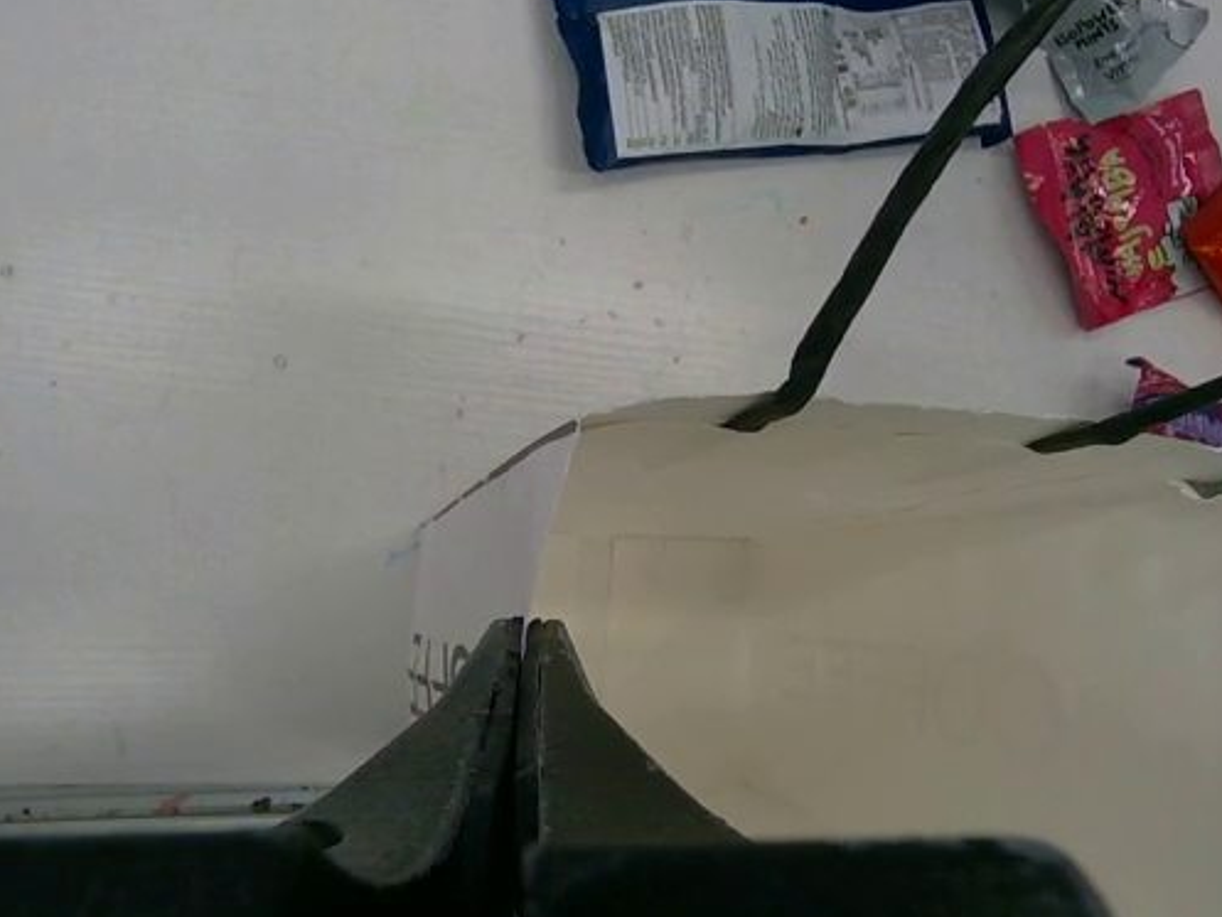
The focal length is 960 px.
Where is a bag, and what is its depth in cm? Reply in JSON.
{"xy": [871, 620], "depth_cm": 24.9}
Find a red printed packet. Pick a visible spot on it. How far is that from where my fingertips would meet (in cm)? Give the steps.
Where the fingertips would meet: pixel (530, 638), depth ≈ 14.8 cm
Red printed packet: pixel (1117, 183), depth ≈ 40.2 cm
Forward = object depth - fingertip depth = 40.2 - 14.8 = 25.4 cm
Right of the fingertips ≈ 23.4 cm
Down from the fingertips ≈ -15.0 cm
Straight-line distance = √(forward² + right² + down²) = √(25.4² + 23.4² + (-15.0)²) = 37.7 cm
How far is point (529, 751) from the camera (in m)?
0.094
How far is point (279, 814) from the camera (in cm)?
32.7
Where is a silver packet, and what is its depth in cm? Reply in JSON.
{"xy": [1127, 28], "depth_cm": 40.2}
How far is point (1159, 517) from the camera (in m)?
0.173
